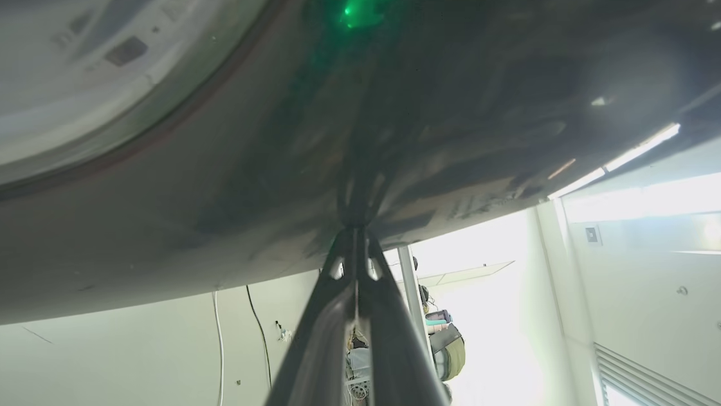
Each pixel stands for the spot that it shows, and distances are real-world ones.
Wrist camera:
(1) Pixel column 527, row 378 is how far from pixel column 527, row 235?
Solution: They're about 1.53 metres apart.
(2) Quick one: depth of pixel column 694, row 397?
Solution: Maybe 2.18 metres.
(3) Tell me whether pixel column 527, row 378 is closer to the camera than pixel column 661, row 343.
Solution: No.
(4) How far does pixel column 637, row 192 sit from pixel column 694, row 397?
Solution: Roughly 1.65 metres.
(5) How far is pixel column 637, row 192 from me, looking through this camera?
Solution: It's roughly 2.55 metres from the lens.
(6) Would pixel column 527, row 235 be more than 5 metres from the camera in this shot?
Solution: No.
